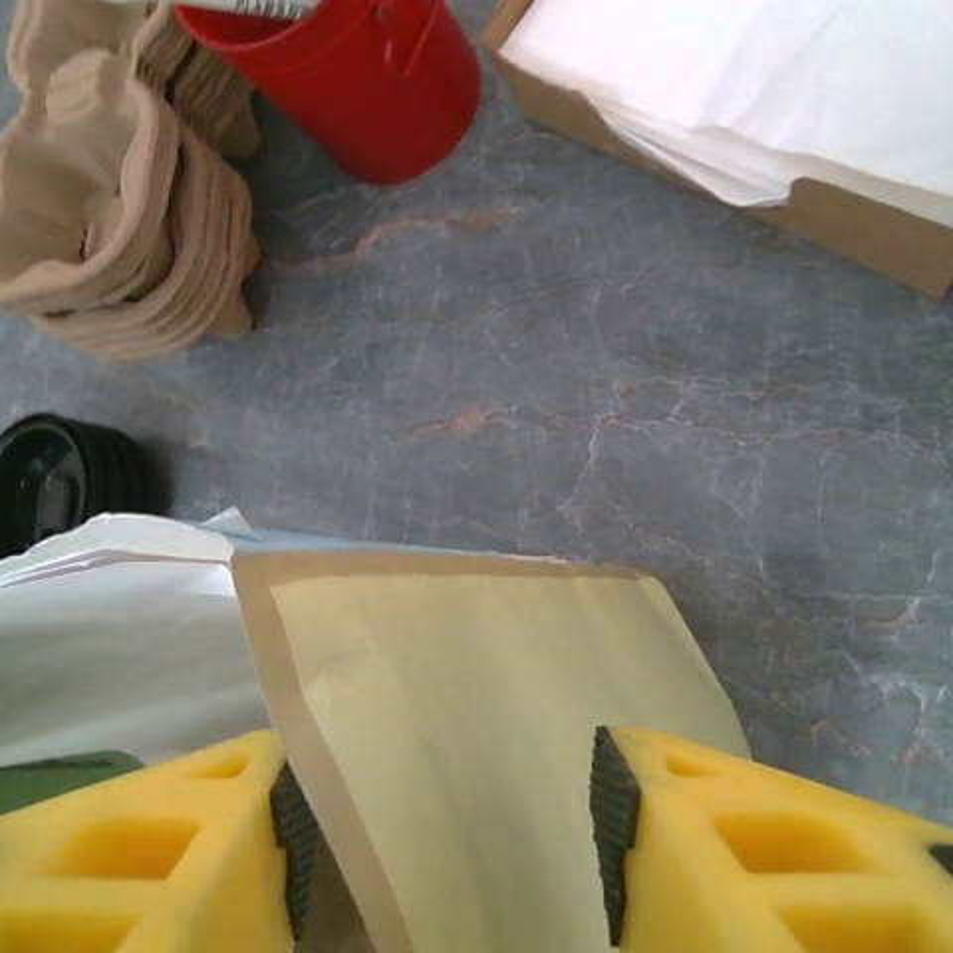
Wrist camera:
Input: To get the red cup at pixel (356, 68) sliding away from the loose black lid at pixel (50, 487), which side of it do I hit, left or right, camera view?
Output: Left.
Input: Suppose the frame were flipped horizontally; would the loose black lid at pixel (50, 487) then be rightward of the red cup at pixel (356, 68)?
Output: Yes.
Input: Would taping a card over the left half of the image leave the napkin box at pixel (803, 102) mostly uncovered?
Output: Yes.
